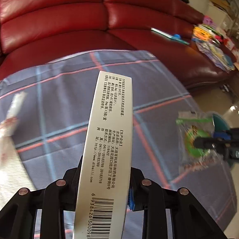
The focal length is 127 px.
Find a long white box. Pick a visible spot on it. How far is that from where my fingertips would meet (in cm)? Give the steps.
Where the fingertips would meet: at (103, 160), depth ≈ 13.1 cm
Long white box: at (105, 159), depth ≈ 7.8 cm
Ahead = object depth - fingertip depth = 7.8 - 13.1 = -5.3 cm
Right of the fingertips ≈ 0.1 cm
Down from the fingertips ≈ -1.4 cm
Total distance = sqrt(ahead^2 + right^2 + down^2) = sqrt((-5.3)^2 + 0.1^2 + (-1.4)^2) = 5.5 cm
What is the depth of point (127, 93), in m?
0.103
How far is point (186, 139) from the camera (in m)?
0.172
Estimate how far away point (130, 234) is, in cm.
13.8
